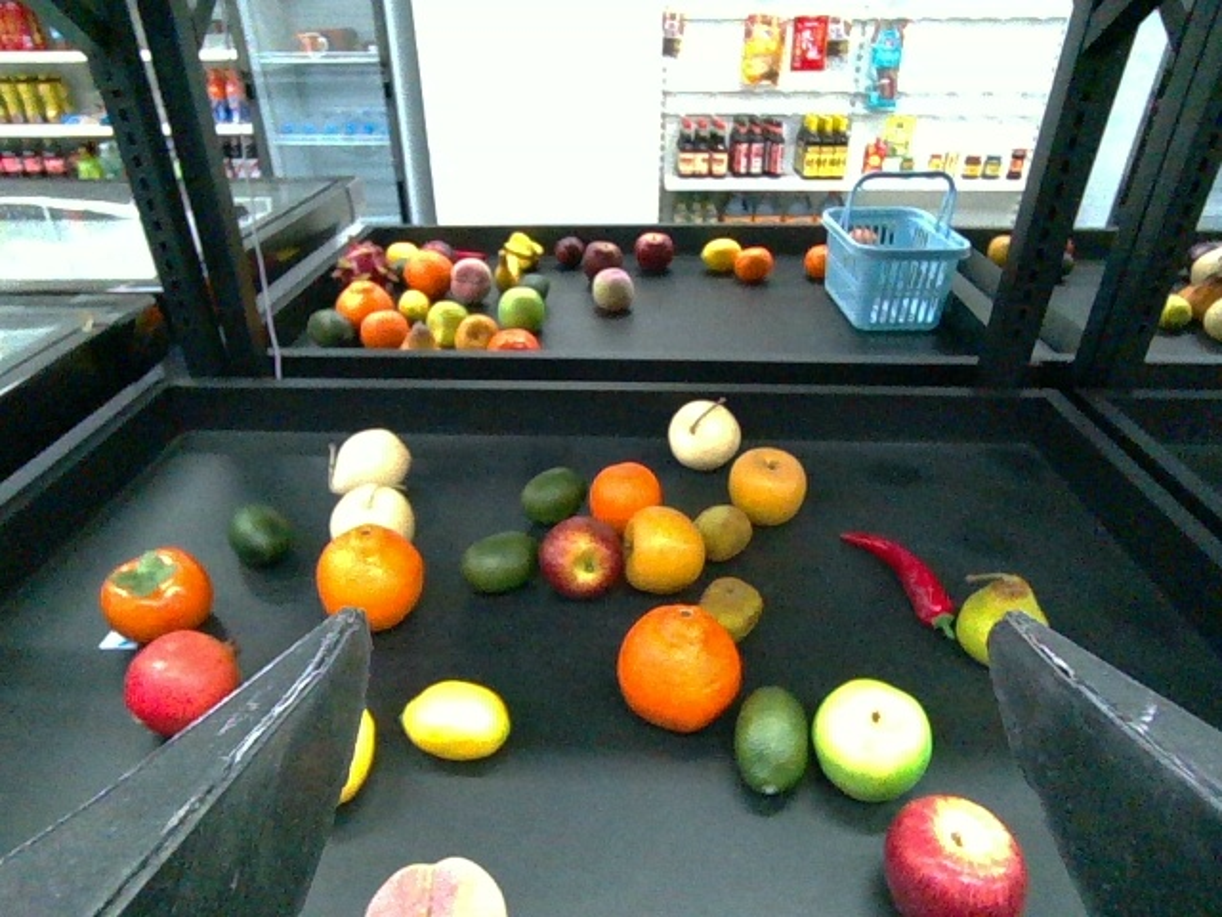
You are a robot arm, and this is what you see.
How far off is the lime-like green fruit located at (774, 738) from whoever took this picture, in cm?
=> 54.9 cm
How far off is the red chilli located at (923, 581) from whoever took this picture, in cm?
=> 73.4 cm
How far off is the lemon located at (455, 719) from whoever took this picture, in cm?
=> 57.4 cm
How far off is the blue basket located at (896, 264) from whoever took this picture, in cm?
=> 133.4 cm
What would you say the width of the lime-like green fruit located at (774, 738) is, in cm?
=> 5.6 cm
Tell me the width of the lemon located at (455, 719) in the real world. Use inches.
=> 2.3 in
